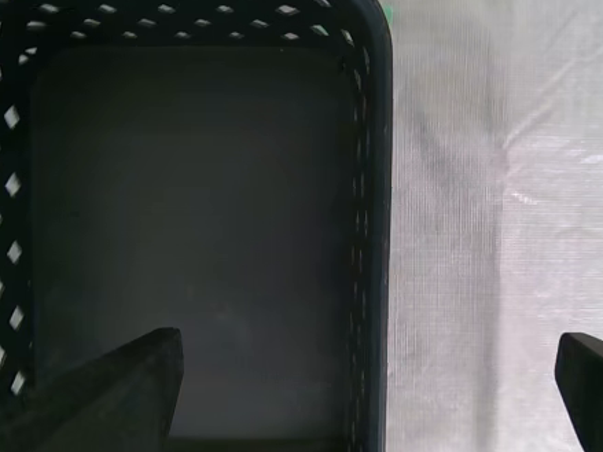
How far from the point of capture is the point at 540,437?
19.8 cm

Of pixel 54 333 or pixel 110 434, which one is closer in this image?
pixel 110 434

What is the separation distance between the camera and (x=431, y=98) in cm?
19.7

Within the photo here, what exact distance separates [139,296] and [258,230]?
5.2 cm

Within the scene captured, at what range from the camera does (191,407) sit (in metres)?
0.20

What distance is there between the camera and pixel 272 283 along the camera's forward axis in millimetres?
202

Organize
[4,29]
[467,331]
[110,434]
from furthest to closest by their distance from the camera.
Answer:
[467,331] > [4,29] > [110,434]

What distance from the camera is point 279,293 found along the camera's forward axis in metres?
0.20

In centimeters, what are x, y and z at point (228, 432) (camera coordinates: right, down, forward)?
(-2.8, 8.0, 20.4)

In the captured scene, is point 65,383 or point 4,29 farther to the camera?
point 4,29

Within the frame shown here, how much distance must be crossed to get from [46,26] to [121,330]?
0.11m

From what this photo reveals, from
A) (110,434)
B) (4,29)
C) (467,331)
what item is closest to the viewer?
(110,434)

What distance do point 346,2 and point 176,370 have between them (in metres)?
0.11

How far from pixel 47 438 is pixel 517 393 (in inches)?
7.06

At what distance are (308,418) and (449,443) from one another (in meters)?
0.06

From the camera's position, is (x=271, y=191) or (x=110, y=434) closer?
(x=110, y=434)

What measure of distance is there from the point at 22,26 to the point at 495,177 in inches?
6.68

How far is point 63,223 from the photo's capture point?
0.20 m

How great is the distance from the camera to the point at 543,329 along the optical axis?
0.645 feet

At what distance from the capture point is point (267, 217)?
20.1 centimetres

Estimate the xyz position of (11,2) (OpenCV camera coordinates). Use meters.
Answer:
(-0.087, -0.067, 0.168)

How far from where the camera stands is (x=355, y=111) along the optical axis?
7.62 inches

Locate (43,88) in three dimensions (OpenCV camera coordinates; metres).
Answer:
(-0.095, -0.050, 0.204)
